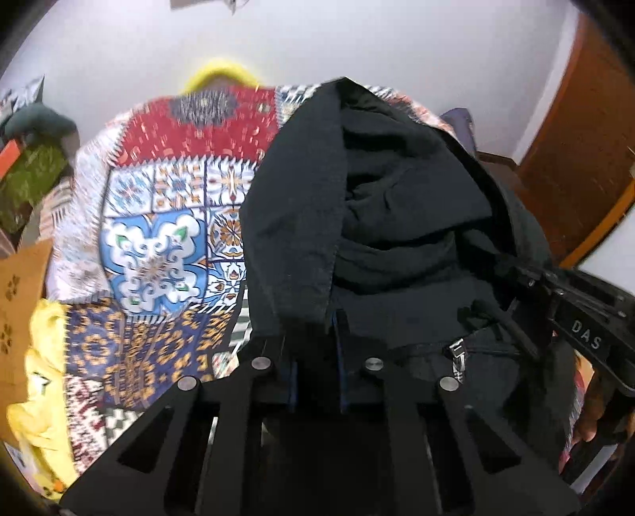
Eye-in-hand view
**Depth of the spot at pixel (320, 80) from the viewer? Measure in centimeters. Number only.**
88.5

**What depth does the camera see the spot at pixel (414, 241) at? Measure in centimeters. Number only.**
16.2

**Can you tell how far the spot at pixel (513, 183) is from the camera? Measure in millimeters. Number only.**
1316

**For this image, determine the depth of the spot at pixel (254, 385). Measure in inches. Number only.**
2.6

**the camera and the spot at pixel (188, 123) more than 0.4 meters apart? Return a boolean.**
false

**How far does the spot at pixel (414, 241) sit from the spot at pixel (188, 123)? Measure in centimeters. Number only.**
32.6

